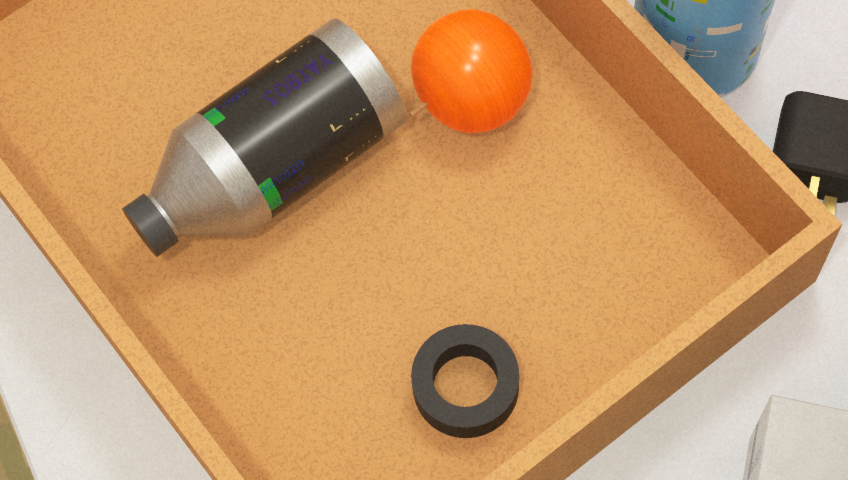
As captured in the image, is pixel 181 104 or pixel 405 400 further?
pixel 181 104

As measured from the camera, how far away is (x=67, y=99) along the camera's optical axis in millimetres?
928

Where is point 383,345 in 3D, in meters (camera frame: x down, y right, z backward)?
(0.053, -0.020, -0.868)

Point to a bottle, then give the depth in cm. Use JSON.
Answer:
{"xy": [269, 140], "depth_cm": 84.4}

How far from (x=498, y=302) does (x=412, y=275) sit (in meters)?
0.046

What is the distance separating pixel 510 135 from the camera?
90.9 cm

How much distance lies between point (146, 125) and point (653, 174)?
270mm

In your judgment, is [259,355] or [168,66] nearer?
[259,355]

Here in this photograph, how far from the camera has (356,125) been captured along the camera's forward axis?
2.822 ft

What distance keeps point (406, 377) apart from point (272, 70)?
167 millimetres

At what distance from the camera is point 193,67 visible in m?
0.932

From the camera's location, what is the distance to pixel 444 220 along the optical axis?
892mm

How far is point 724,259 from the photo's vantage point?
34.55 inches

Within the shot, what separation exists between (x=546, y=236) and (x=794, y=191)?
0.136 metres

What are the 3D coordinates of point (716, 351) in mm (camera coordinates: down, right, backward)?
(54, 143, -843)

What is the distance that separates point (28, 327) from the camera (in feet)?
2.896

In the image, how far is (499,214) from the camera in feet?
2.927
